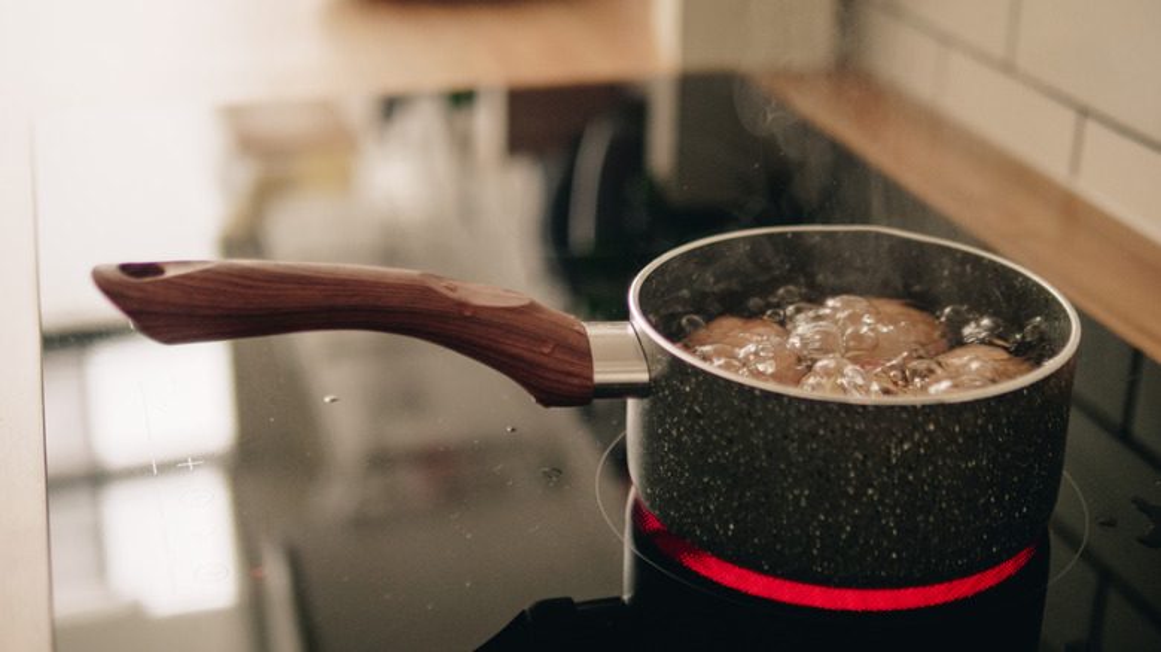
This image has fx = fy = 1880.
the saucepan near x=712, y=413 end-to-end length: 13.5 inches
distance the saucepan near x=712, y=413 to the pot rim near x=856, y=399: 2.1 inches
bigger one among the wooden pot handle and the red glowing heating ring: The wooden pot handle
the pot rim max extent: 6.1 inches
